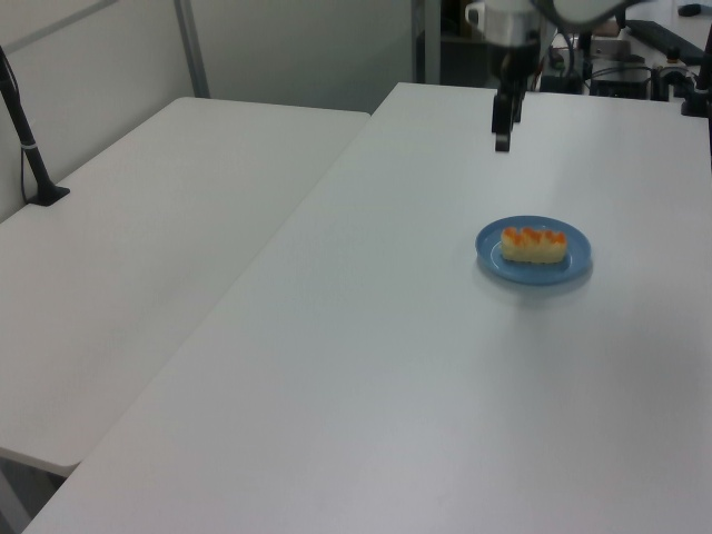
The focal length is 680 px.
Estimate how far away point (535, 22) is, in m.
0.927
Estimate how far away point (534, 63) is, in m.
0.981
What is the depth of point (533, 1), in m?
0.909
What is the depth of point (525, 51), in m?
0.958
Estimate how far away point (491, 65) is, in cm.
99.1
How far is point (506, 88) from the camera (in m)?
0.995
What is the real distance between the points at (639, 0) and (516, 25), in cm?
17.3
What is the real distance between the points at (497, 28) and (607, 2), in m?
0.175
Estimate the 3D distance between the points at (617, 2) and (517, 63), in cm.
18.9
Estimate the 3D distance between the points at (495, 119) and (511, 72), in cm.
6.9
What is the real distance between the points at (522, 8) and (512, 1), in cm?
1.6
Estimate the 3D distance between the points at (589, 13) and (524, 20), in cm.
12.9
